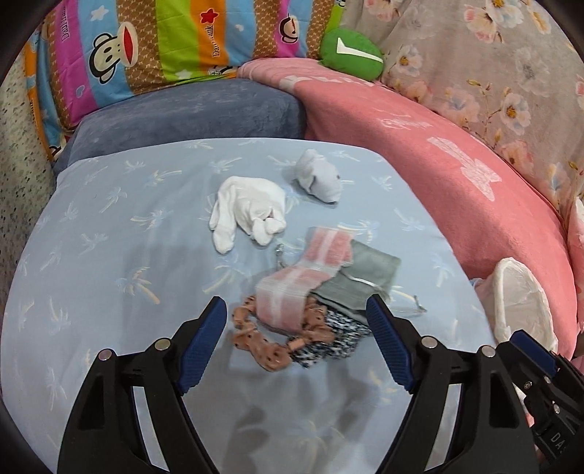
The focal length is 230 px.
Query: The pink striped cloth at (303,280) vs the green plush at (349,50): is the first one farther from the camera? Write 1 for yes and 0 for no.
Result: 0
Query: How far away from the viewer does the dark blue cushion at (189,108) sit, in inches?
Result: 19 in.
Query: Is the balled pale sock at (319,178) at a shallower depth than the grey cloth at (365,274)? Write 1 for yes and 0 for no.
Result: 0
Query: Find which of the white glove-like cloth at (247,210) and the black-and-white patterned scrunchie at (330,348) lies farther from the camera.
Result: That's the white glove-like cloth.
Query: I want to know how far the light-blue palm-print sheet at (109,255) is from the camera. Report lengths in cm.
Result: I'd estimate 18 cm.
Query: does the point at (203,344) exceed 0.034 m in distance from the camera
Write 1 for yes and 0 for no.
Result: 1
